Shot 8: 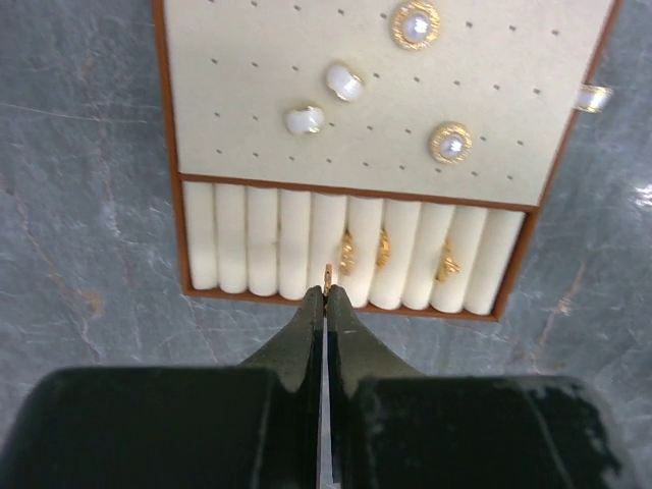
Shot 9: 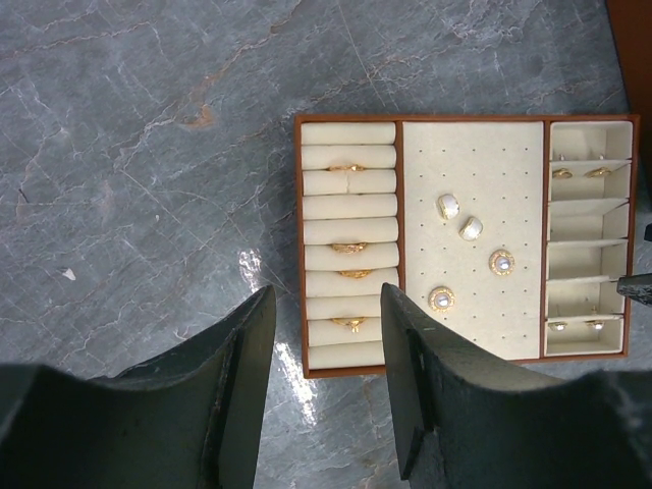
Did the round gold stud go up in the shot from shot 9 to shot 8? yes
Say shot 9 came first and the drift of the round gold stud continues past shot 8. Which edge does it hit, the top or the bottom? the top
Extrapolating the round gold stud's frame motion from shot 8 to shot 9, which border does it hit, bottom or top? bottom
